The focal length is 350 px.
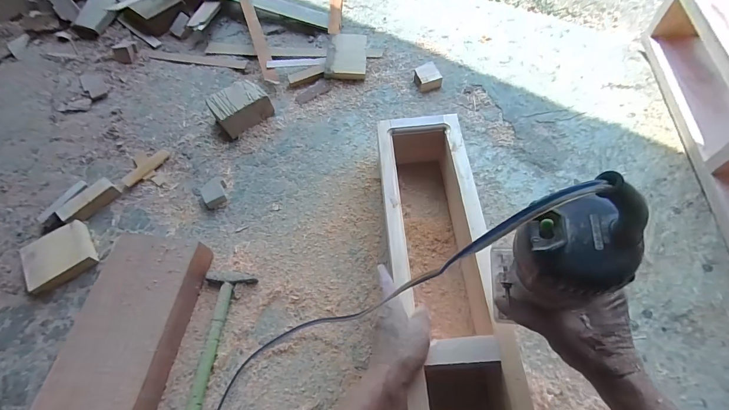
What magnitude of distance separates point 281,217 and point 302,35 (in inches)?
23.04

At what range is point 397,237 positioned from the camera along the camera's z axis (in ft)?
1.784

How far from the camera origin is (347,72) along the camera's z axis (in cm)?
85.4

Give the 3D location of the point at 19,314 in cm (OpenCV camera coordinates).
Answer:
(-64.2, 20.4, 65.0)

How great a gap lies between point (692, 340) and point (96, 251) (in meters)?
1.045

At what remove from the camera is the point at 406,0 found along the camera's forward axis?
1005 mm

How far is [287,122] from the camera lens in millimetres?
824

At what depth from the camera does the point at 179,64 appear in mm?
970

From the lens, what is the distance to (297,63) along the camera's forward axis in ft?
2.939

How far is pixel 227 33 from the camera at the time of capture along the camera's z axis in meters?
1.022

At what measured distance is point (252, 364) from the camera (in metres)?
0.567

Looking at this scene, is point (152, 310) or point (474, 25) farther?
point (474, 25)

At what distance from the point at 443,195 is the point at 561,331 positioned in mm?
400

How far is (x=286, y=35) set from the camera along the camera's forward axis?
996 millimetres

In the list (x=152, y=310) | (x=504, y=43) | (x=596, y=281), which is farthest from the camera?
(x=504, y=43)

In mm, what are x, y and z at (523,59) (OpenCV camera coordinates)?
(388, -355, 851)

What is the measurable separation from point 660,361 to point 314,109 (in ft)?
2.605

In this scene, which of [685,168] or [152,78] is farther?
[152,78]

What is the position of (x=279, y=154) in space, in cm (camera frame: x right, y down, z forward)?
(-19.0, -11.4, 78.6)

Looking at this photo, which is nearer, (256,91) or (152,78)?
(256,91)

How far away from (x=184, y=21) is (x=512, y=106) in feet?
3.113

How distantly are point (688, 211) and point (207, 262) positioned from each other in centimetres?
88.2

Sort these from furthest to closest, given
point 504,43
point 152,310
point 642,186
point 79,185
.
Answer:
point 504,43, point 79,185, point 642,186, point 152,310
